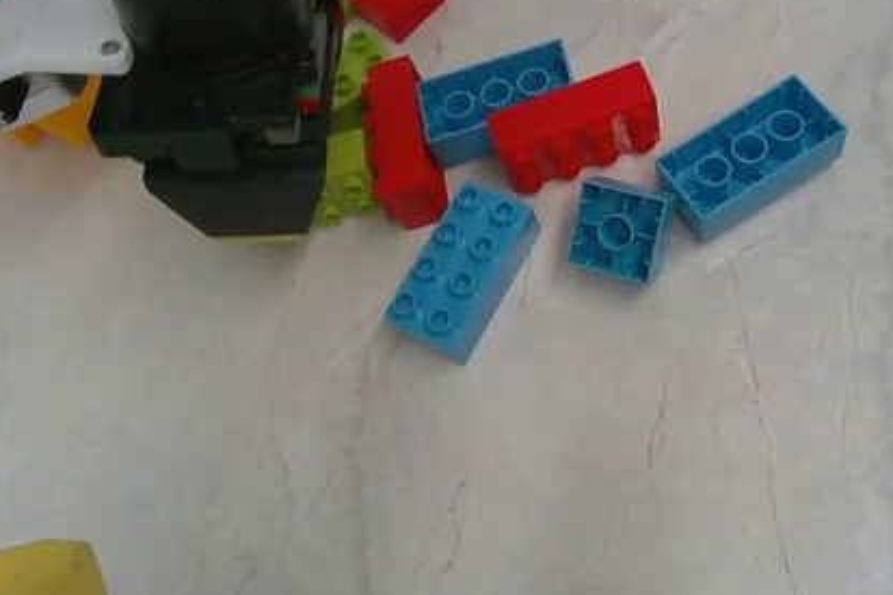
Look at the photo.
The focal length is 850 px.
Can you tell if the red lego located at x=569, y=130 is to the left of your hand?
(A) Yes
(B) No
(B)
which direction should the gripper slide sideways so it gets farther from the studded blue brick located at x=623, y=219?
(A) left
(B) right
(A)
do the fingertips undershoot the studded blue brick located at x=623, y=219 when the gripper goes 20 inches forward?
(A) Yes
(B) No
(B)
